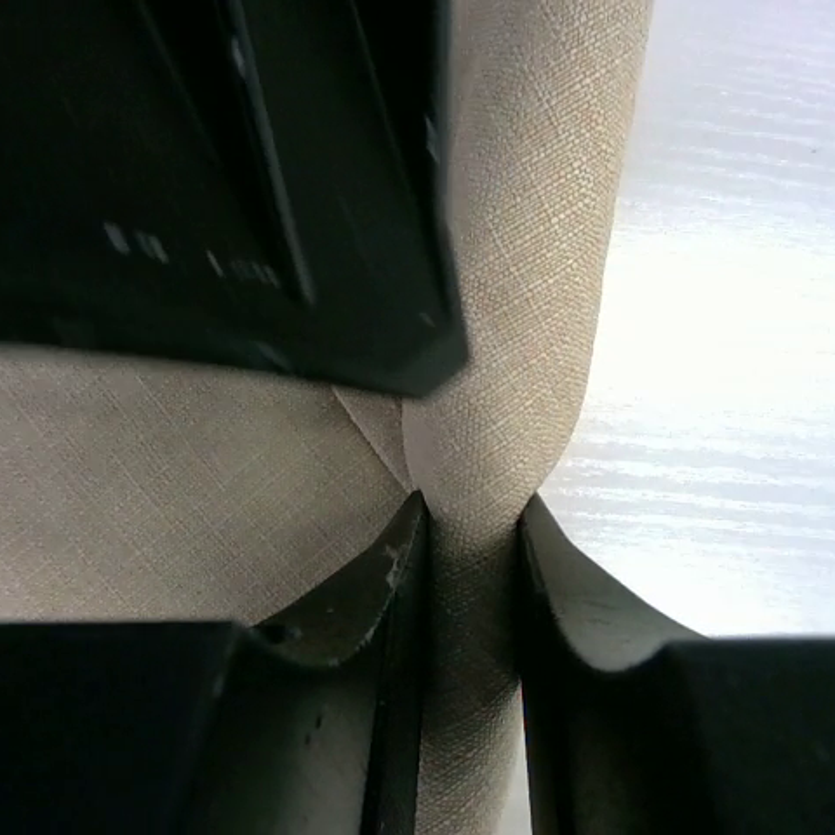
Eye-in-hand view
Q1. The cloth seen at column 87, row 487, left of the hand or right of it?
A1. left

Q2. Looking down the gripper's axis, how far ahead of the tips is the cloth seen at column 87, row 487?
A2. 0.5 cm

